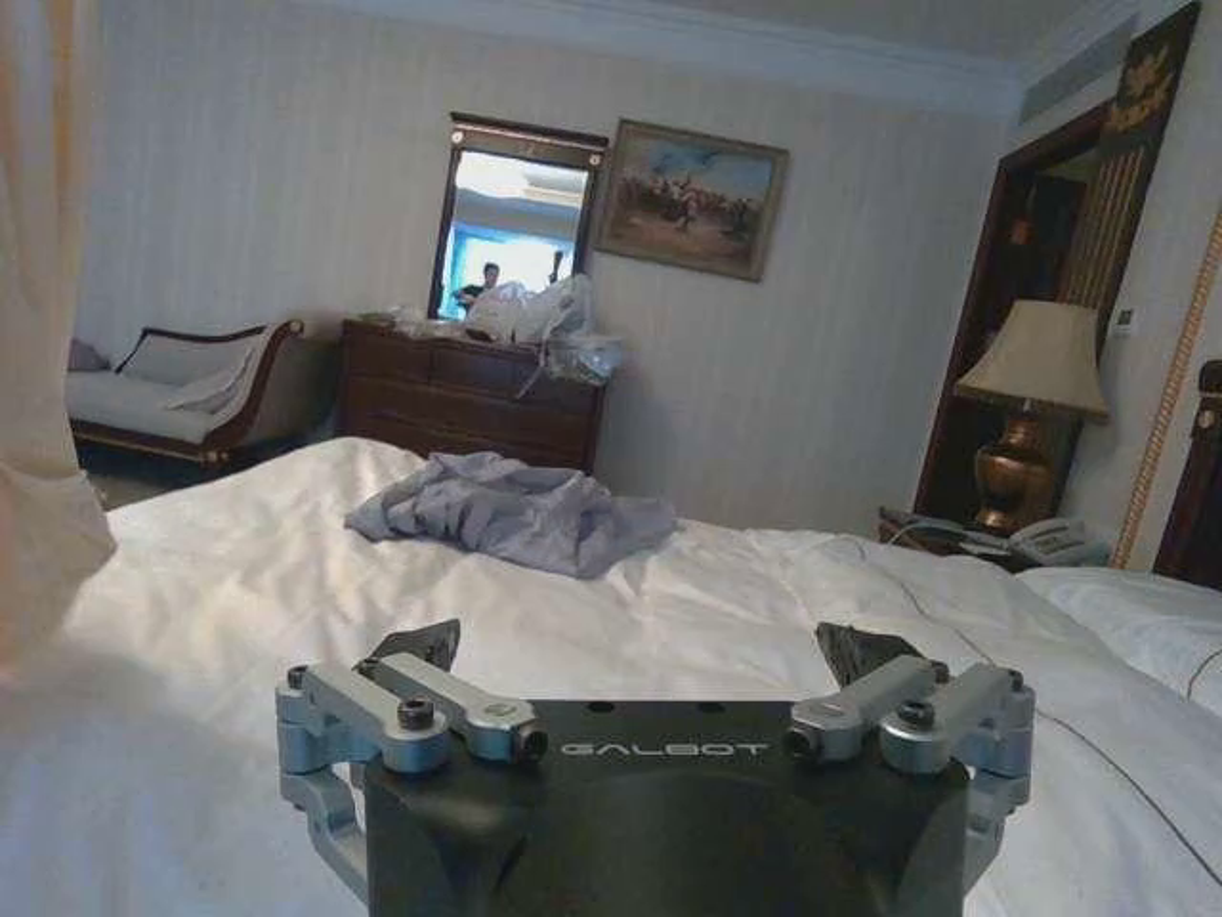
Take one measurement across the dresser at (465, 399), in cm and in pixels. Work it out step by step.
Physical span ≈ 112.6 cm
Opposite edges: (342, 380), (598, 421)
Span in the image = √((598 - 342)² + (421 - 380)²) = 259 px
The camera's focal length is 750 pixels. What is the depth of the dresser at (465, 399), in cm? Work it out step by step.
Distance from the camera = focal length · physical span / span in the image = 750 · 112.6 / 259 = 326.1 cm
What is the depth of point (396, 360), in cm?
320.3
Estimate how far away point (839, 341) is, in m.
3.587
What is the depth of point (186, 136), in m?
3.622
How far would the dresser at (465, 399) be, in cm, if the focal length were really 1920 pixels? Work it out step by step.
Distance from the camera = focal length · physical span / span in the image = 1920 · 112.6 / 259 = 834.7 cm
